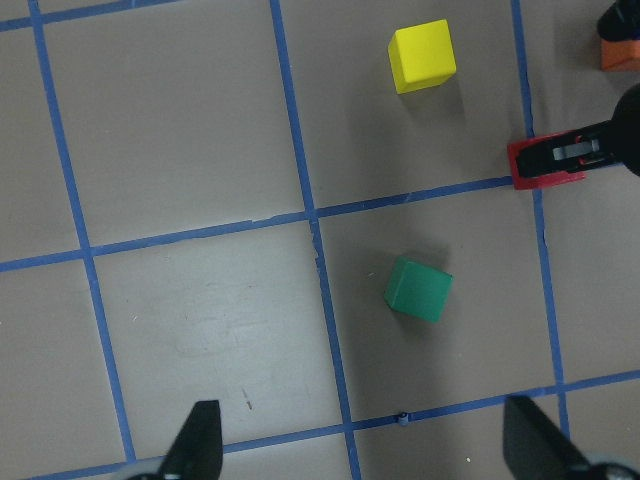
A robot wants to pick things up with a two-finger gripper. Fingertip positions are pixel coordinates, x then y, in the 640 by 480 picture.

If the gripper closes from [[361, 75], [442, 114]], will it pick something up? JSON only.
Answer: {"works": false, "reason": "slips"}

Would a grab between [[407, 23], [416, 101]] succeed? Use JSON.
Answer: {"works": true}

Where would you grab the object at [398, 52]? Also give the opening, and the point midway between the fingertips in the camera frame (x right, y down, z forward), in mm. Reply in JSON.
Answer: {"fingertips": [[380, 65], [456, 58]], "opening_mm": 76, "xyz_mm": [93, -175, 455]}

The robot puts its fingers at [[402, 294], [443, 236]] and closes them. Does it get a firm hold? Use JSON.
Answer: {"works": false, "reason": "finger_hits_object"}

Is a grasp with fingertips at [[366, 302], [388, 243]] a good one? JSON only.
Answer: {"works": false, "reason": "slips"}

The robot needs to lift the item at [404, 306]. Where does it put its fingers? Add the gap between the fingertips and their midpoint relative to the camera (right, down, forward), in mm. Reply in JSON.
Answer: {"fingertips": [[397, 321], [430, 249]], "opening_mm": 81, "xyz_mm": [91, 48, 474]}

